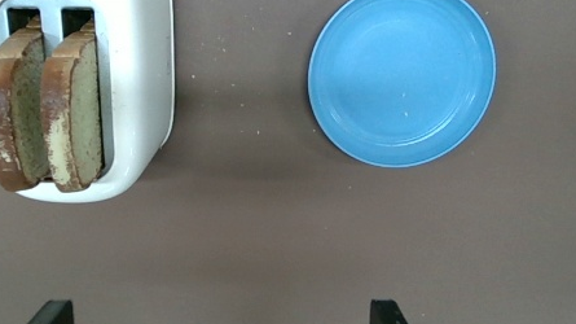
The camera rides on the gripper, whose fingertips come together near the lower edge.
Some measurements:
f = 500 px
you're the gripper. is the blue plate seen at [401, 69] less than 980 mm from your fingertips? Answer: Yep
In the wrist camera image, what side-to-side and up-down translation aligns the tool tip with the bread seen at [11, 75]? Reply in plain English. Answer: Aiming the tool tip at the bread seen at [11, 75] without moving forward requires 151 mm left and 77 mm up.
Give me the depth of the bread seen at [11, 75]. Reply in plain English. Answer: The estimated depth of the bread seen at [11, 75] from the camera is 330 mm.
